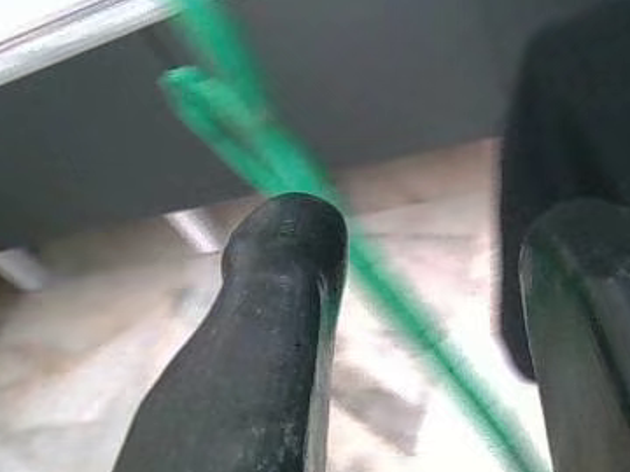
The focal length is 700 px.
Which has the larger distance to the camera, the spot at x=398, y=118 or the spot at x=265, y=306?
Seen from the camera, of the spot at x=398, y=118 and the spot at x=265, y=306 the further one is the spot at x=398, y=118.
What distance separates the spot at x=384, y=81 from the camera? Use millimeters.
From the look of it, the spot at x=384, y=81 is 824 mm from the camera.
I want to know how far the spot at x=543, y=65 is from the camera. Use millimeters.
The spot at x=543, y=65 lies at roughly 288 mm from the camera.
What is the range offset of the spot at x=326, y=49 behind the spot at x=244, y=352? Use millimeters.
The range offset of the spot at x=326, y=49 beyond the spot at x=244, y=352 is 726 mm.
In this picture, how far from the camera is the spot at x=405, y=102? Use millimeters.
The spot at x=405, y=102 lies at roughly 845 mm from the camera.
